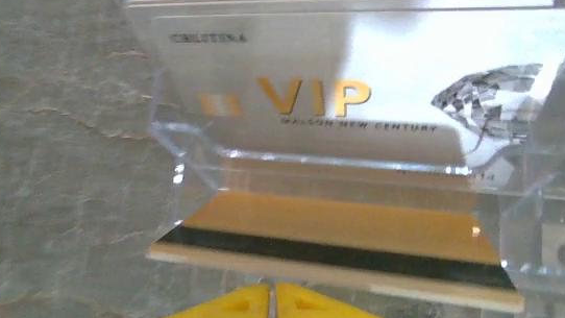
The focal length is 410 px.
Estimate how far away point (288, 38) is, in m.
0.09
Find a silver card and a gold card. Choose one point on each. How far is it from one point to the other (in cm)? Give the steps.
Silver card: pixel (351, 86), depth ≈ 9.3 cm
Gold card: pixel (336, 231), depth ≈ 11.5 cm
Gap in the image plane ≈ 3.8 cm
Depth gap = 11.5 - 9.3 = 2.2 cm
Total distance = √(gap in the image plane² + depth gap²) = √(3.8² + 2.2²) = 4.4 cm
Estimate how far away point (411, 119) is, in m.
0.10
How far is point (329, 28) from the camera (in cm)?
8.3
